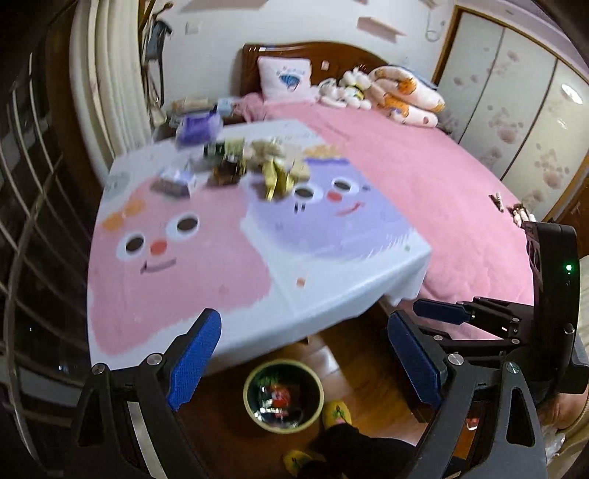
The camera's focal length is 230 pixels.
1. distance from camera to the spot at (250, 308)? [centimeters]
31.5 cm.
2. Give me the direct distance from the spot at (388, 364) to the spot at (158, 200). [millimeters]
1044 mm.
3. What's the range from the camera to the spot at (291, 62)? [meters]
1.184 m.
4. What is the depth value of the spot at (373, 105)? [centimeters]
156.8 cm.
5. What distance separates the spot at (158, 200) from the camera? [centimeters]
42.5 cm.
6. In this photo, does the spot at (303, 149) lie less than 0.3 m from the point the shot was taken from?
No.
